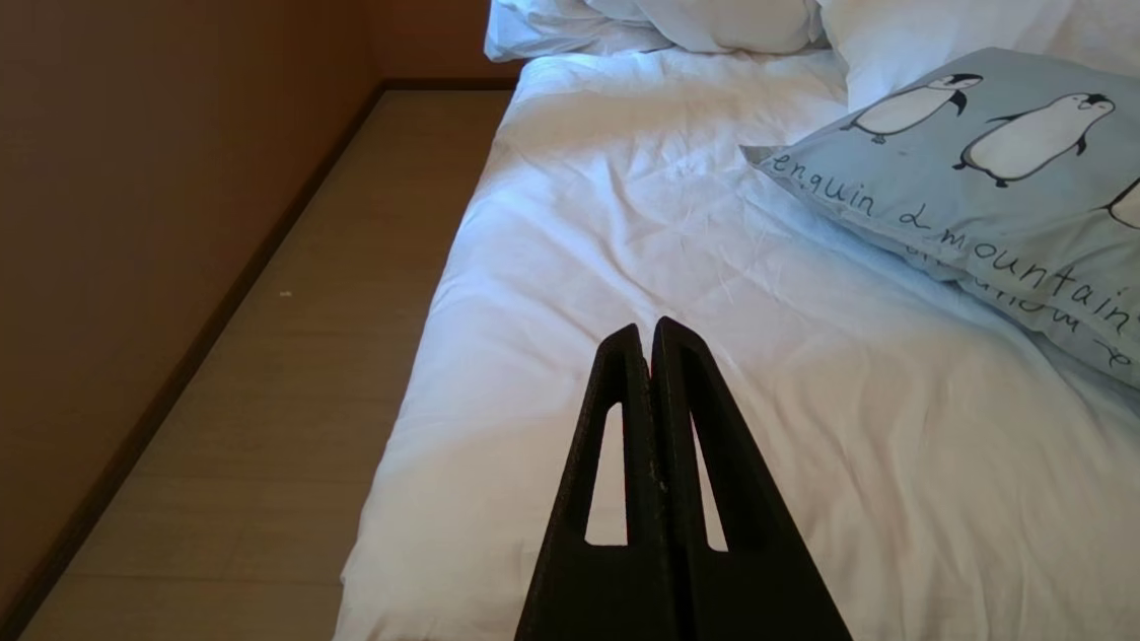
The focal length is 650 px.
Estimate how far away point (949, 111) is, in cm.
59.1
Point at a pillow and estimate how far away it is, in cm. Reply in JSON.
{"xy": [1035, 192], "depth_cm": 52.0}
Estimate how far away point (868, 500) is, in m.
0.459
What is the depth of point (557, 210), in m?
0.733
